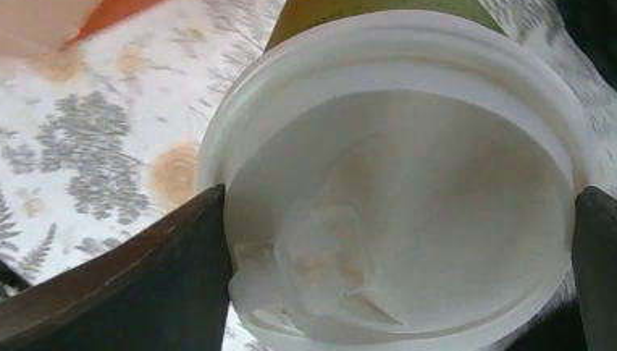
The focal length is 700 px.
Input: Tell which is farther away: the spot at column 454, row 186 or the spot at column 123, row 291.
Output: the spot at column 454, row 186
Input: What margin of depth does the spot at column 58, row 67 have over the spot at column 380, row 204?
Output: about 30.6 cm
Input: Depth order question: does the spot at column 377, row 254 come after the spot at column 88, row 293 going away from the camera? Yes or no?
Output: yes
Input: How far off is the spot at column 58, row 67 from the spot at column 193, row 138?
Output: about 9.2 cm
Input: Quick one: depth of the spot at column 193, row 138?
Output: about 44.5 cm
